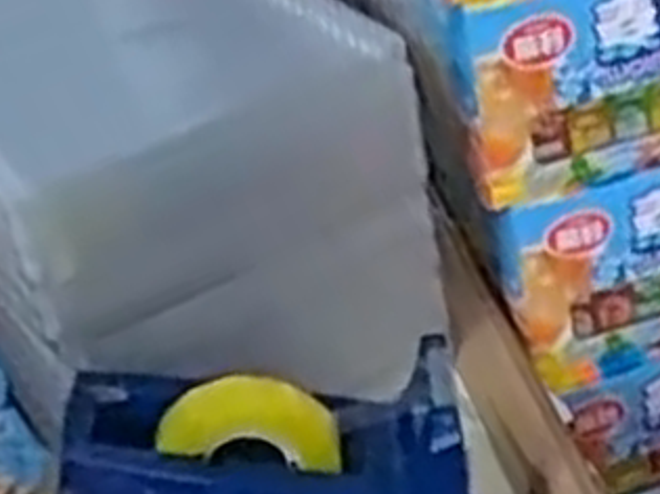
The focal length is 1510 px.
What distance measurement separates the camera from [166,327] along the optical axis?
20.41 inches

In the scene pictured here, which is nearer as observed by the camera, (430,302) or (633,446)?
(430,302)

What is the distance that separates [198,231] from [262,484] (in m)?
0.089

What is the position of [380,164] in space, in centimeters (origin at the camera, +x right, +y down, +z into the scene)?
(1.8, -2.9, 53.5)

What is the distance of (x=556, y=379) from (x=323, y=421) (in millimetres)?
181

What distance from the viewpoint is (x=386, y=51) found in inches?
20.42

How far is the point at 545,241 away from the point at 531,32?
91mm

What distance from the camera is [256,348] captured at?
53.9cm

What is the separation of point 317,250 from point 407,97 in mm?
64

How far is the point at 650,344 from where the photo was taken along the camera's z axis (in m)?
0.627

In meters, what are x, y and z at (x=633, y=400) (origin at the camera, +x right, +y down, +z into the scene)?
(0.130, 0.066, 0.636)

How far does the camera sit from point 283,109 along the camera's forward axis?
50.7 cm

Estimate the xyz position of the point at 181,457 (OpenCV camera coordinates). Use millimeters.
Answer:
(-46, 65, 475)

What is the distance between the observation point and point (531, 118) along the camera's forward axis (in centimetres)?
55.9

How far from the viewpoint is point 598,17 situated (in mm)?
545

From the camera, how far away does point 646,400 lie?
0.637 m

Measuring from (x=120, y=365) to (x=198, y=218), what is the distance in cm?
5.5

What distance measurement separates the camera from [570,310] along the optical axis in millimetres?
611

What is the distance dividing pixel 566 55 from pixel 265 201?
0.126m
